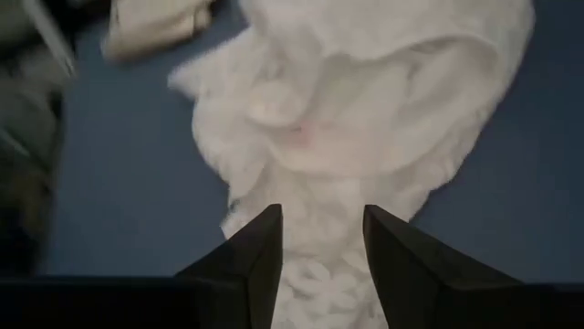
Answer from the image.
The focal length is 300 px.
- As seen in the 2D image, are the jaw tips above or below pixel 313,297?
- above
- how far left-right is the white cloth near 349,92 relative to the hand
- right: 3.5 cm
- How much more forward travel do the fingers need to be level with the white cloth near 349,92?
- about 15.0 cm
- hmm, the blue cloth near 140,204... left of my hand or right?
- left
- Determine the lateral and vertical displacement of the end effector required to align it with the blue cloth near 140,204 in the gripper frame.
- left: 17.2 cm / down: 9.2 cm
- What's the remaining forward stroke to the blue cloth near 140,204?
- about 18.2 cm
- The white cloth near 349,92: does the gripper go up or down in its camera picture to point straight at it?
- up
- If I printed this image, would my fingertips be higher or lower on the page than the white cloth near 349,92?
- lower
